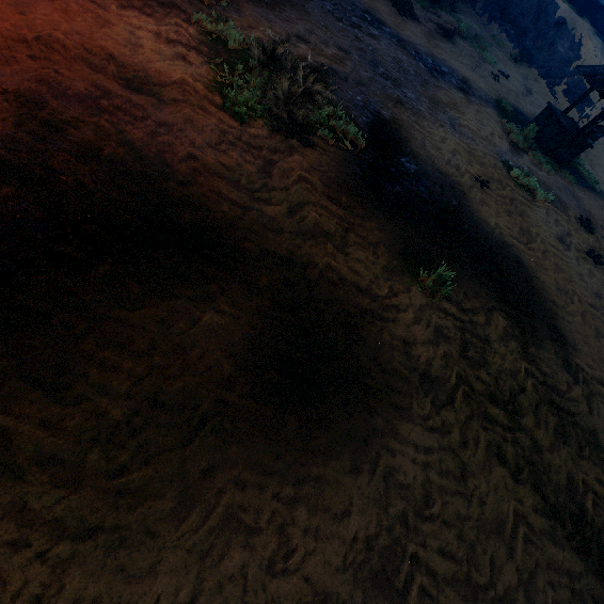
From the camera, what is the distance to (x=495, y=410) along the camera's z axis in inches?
155

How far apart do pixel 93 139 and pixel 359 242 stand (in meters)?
3.08

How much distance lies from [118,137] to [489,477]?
513 centimetres

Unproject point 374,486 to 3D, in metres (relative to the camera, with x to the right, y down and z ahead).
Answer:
(0.60, 1.54, 2.83)

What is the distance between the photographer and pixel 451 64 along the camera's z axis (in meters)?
11.3

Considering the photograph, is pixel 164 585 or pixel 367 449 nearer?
pixel 164 585

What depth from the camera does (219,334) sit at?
294 cm

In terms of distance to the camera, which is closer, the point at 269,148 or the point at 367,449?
the point at 367,449

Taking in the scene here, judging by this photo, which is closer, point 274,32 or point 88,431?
point 88,431

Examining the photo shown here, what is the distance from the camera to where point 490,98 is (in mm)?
11362

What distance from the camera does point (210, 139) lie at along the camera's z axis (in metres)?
4.16

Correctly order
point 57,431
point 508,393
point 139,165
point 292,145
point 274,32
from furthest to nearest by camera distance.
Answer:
point 274,32 → point 292,145 → point 508,393 → point 139,165 → point 57,431

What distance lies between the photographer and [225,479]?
2395 millimetres

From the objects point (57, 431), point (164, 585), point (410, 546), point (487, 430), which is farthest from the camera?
point (487, 430)

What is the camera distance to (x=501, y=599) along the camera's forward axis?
2866mm

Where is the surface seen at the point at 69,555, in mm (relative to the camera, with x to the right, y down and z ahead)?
(-1309, 1426, 1877)

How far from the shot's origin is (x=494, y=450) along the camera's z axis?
3.67 m

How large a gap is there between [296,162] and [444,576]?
4667 mm

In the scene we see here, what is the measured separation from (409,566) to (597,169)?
17.2m

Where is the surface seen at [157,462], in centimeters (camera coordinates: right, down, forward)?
(-98, 108, 227)

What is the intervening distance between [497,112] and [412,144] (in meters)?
6.66

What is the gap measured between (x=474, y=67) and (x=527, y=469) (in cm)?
1406

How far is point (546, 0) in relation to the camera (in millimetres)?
17875
